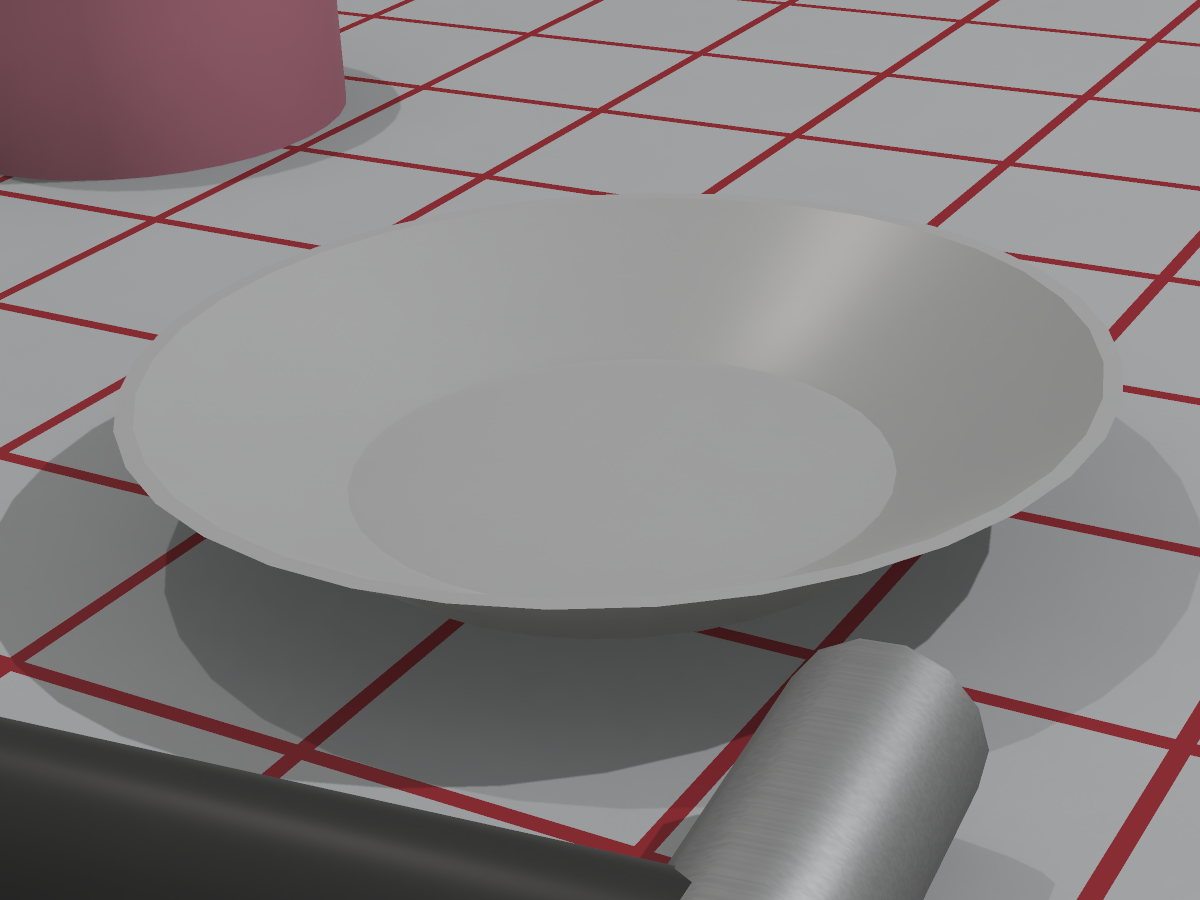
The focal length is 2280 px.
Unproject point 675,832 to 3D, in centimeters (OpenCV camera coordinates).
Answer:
(1.0, 4.9, 29.3)

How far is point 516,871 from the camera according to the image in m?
0.24

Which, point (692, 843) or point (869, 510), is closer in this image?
point (692, 843)

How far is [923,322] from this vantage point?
15.89 inches

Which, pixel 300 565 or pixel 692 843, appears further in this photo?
pixel 300 565

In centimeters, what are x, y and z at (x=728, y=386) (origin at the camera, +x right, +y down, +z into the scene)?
(2.3, -1.1, 40.7)

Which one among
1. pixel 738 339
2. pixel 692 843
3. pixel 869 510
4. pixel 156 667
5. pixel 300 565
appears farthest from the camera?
pixel 738 339

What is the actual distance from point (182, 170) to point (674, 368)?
177 millimetres

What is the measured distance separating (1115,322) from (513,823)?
191 mm

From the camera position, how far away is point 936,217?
0.49 meters

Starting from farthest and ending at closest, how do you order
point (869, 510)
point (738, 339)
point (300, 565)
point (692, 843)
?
point (738, 339), point (869, 510), point (300, 565), point (692, 843)

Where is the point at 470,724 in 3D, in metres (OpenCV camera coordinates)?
(-0.018, 0.038, 0.319)

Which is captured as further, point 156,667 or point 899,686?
point 156,667

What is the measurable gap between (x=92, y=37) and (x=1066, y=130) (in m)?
0.23

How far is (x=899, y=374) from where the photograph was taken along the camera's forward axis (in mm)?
398

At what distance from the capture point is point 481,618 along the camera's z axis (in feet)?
1.09

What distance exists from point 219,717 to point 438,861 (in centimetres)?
8.4

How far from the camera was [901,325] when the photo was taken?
1.333ft

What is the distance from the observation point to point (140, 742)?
31.9cm

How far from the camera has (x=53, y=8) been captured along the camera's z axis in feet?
1.71

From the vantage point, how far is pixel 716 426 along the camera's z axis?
1.288 feet

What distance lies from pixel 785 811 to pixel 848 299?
18.0cm

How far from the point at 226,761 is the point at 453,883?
7.7 cm
